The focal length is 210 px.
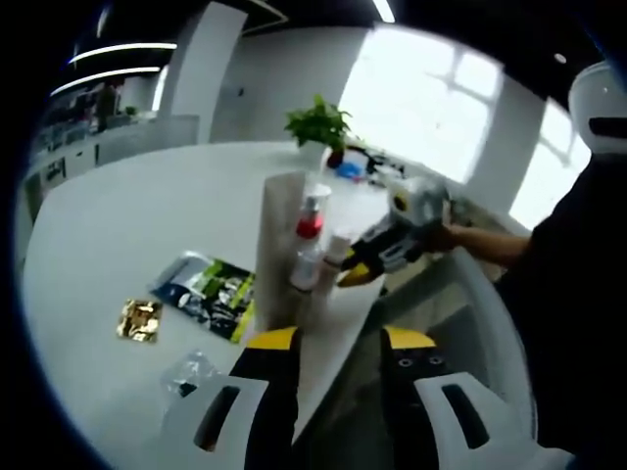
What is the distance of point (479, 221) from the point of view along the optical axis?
1825mm

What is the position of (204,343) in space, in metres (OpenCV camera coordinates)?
(-0.148, 0.117, 0.185)

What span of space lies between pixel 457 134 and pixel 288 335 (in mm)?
2471

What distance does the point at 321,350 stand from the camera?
232 millimetres

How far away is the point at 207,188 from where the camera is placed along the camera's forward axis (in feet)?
1.626

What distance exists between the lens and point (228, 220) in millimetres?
402

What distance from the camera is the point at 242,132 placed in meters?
2.581

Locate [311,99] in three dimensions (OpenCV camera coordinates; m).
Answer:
(-0.278, -1.770, 2.158)

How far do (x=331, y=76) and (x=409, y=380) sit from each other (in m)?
2.789

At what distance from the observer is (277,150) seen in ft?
3.811

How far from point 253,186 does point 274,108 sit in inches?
96.09

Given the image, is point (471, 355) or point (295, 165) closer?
point (471, 355)

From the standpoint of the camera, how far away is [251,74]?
2142 mm

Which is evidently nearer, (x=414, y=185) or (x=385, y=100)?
(x=414, y=185)

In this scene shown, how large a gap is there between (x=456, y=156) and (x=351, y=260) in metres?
2.256

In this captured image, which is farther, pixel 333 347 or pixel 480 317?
pixel 333 347

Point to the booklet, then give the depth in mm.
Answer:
[213, 294], 243 mm

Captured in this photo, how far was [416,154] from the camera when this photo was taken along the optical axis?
2.041 metres

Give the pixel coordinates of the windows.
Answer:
(431, 108)
